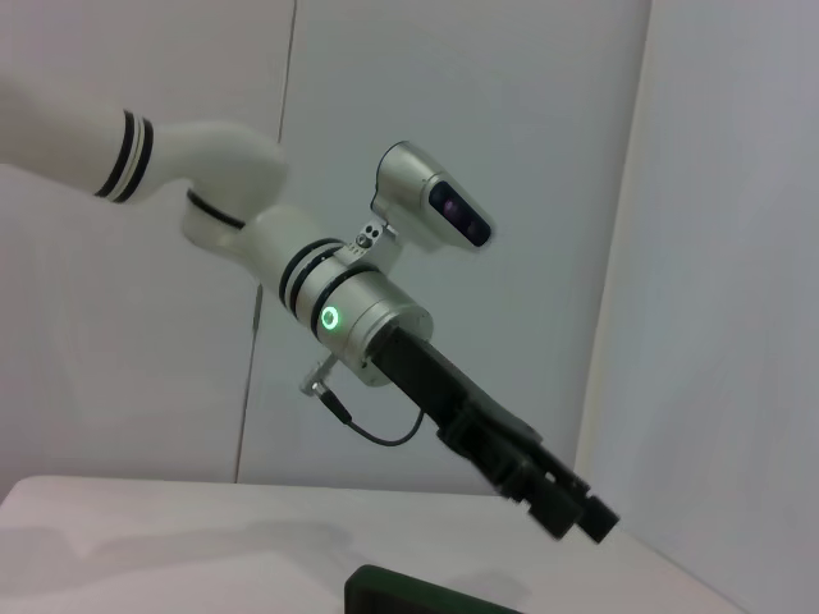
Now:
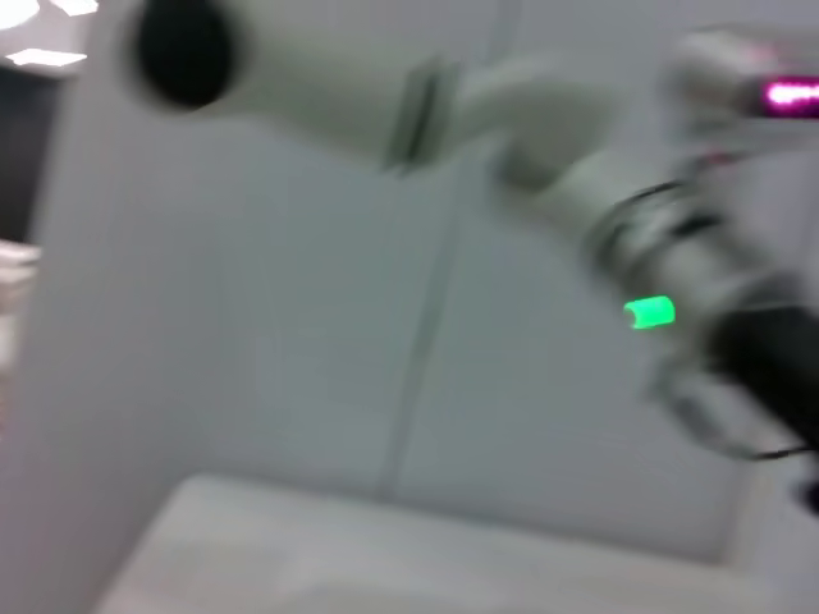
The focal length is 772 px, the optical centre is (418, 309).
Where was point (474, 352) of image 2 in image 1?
[297, 336]
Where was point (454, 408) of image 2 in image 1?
[283, 393]
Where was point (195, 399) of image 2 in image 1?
[0, 415]
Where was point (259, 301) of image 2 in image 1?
[60, 305]
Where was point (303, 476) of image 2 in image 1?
[130, 480]
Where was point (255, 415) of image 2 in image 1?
[70, 424]
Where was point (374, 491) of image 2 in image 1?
[207, 486]
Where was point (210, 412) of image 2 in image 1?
[19, 426]
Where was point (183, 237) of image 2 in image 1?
out of view
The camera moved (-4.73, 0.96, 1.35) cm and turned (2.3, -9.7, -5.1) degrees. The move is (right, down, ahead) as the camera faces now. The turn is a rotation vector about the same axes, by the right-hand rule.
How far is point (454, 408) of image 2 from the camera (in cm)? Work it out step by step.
Match in image 1: (283, 393)
Lens distortion: small
With the camera's turn undone = (283, 393) rotated by (-2.3, 9.7, 5.1) degrees = (406, 417)
Disparity in x = 406 - 454 = -48 px
Pixels from centre = 406 - 418 = -12 px
Depth = (focal length * move right - pixels from centre * move ahead) / disparity = (772 * (-4.73) - (-12) * 1.35) / (-48) = (-3651.56 - (-16.2)) / (-48) = -3635.36 / (-48) = 75.7 cm
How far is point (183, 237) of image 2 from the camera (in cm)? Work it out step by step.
Match in image 1: out of view, so can't triangulate
Depth by eye ≈ 72.0 cm
